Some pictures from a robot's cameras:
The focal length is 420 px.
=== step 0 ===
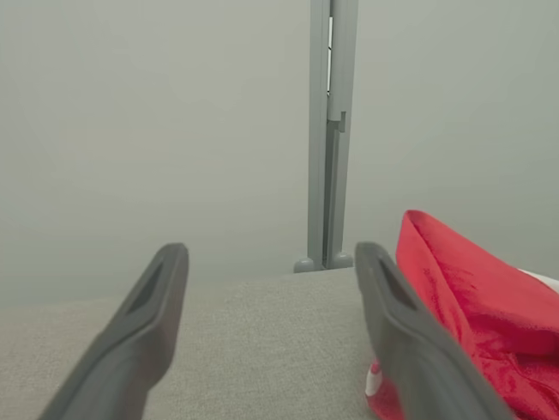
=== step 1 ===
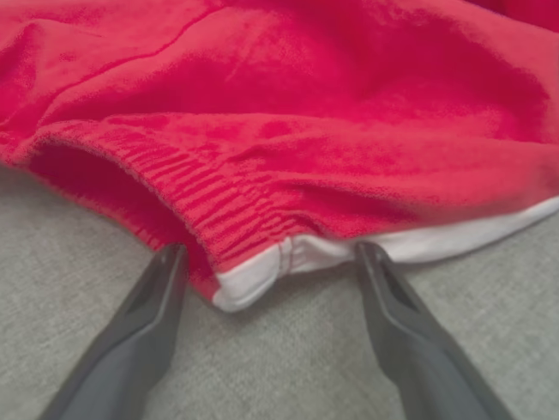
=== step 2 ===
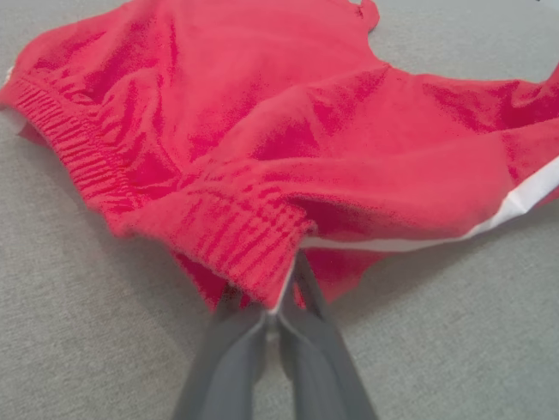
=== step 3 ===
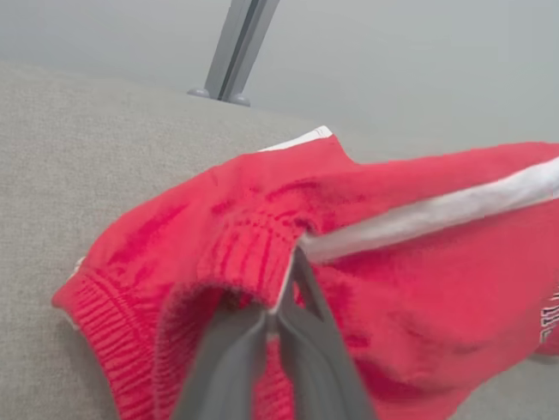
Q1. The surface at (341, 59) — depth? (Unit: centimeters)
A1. roughly 71.0 cm

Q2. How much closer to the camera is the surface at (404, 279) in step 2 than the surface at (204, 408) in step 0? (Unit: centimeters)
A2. 7.8 cm

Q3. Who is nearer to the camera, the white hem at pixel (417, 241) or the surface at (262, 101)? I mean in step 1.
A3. the white hem at pixel (417, 241)

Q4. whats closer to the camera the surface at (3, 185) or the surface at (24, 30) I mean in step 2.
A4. the surface at (3, 185)

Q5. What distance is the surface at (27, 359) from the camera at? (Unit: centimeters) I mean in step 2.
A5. roughly 14.6 cm

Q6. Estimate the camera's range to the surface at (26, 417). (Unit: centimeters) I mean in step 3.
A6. roughly 14.6 cm

